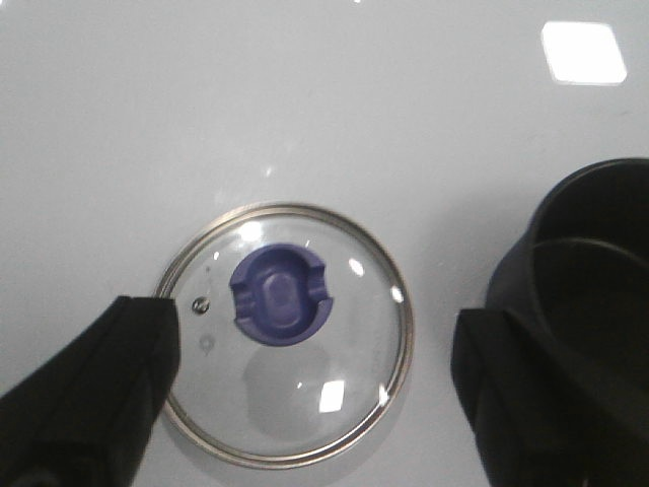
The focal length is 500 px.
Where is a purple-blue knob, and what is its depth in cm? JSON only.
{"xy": [278, 299], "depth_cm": 27.7}
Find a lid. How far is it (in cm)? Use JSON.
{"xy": [289, 386], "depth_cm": 31.0}
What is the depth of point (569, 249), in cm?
36.7
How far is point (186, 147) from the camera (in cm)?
39.1
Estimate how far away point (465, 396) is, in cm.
10.3
